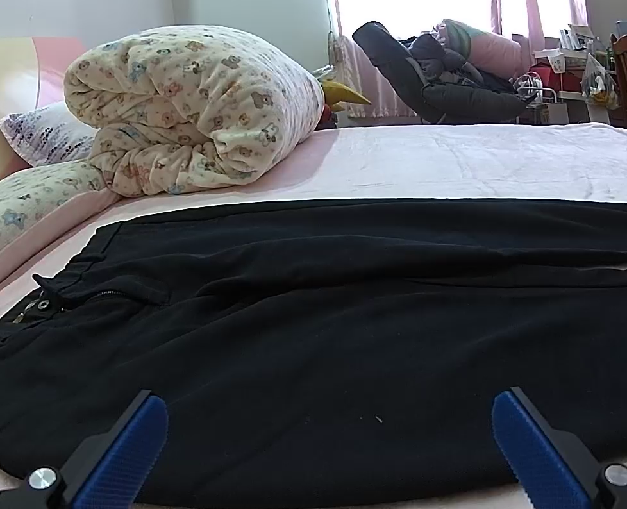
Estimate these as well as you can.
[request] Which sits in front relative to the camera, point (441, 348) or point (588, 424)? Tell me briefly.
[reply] Point (588, 424), it seems.
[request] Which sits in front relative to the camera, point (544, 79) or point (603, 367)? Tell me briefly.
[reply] Point (603, 367), it seems.
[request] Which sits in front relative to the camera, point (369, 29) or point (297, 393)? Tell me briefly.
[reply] Point (297, 393), it seems.
